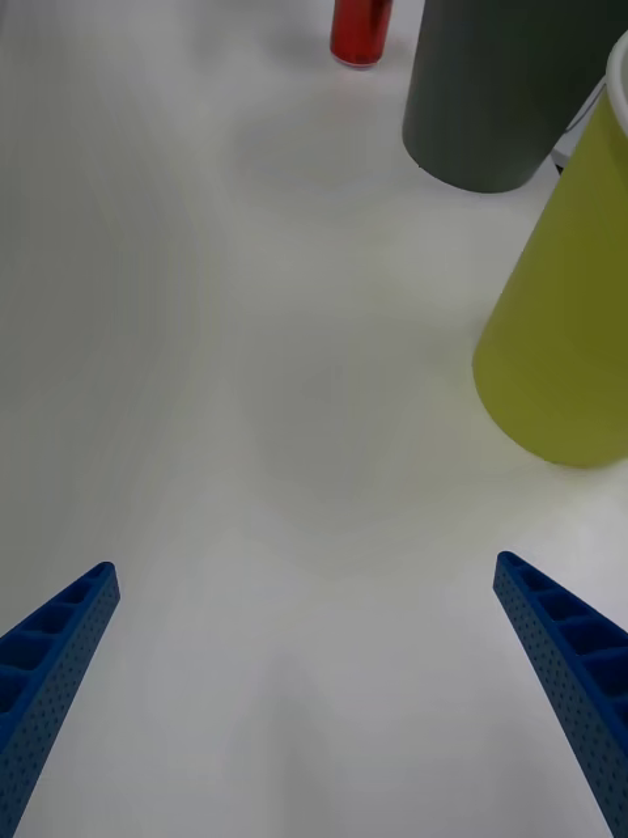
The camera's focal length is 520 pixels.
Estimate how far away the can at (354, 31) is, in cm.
62.2
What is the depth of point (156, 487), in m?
0.348
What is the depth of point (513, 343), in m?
0.370
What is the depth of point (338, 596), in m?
0.338
